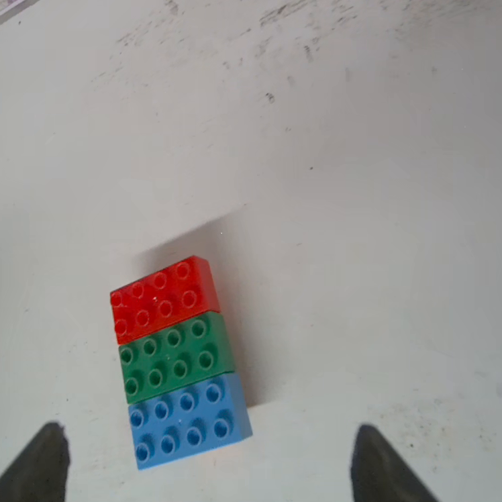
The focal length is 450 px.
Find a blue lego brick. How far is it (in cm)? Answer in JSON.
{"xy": [192, 419], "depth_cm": 24.2}
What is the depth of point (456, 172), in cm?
26.1
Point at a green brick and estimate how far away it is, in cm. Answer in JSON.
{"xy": [179, 355], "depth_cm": 25.7}
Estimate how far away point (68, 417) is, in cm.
31.8
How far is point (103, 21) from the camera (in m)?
0.425
